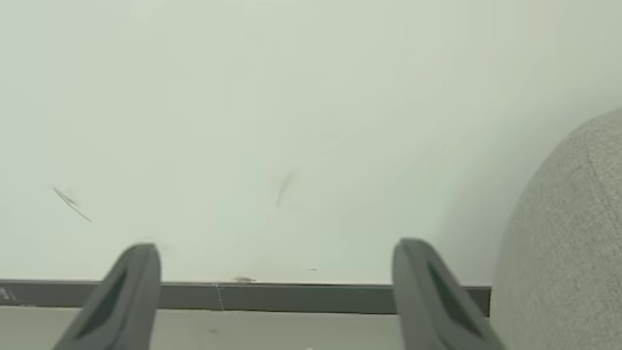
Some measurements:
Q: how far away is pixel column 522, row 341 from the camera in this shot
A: 14.5 in
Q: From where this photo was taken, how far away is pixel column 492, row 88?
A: 20.8 in
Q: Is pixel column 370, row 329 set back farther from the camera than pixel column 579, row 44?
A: Yes
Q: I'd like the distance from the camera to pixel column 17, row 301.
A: 28.5 in
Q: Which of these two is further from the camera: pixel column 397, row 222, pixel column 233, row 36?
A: Pixel column 397, row 222
